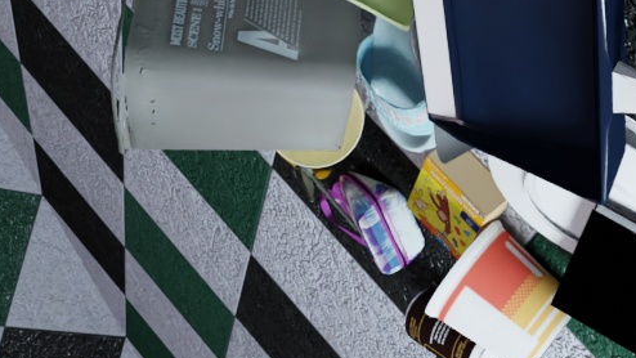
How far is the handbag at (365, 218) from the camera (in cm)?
148.2
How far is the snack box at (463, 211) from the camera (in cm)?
127.0
